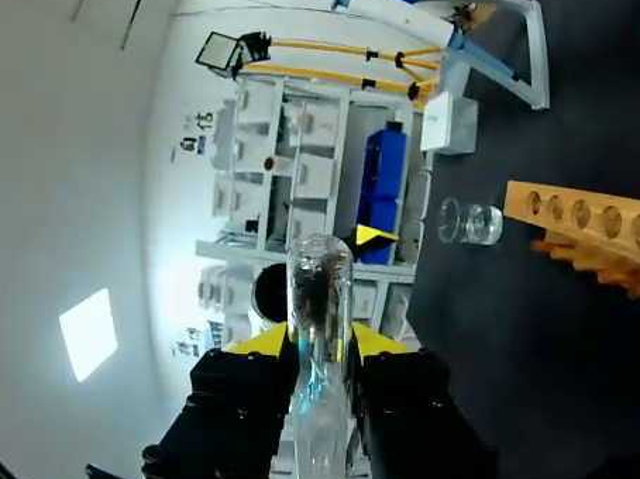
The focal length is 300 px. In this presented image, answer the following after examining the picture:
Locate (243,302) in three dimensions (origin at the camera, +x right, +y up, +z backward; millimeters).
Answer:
(-550, -455, -2064)

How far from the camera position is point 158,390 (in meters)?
2.903

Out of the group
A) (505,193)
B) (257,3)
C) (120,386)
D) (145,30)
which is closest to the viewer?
(505,193)

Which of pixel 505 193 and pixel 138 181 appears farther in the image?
pixel 138 181

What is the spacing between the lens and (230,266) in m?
2.180

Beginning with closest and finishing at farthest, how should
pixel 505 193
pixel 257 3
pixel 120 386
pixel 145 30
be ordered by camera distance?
pixel 505 193 → pixel 145 30 → pixel 257 3 → pixel 120 386

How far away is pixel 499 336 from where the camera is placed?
0.345 metres

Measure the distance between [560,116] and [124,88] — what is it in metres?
2.559

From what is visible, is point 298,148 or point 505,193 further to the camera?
point 298,148

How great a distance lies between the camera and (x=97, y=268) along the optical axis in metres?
1.852

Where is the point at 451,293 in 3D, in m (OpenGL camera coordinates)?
(0.250, -0.106, -0.522)

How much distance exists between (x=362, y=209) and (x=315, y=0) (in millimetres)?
1872

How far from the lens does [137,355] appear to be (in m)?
2.483

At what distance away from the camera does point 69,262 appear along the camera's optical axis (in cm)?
151.2

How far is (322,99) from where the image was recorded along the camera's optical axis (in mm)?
1842

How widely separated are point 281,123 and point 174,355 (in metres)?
2.580

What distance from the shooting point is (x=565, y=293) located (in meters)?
0.232

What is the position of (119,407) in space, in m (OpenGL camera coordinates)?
(-1.947, -1.689, -2.064)

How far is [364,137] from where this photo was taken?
2.234m

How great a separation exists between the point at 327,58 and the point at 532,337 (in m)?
2.340

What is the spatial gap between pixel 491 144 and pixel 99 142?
2.308 m

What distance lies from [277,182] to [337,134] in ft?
2.101

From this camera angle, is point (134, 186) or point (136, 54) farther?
point (134, 186)
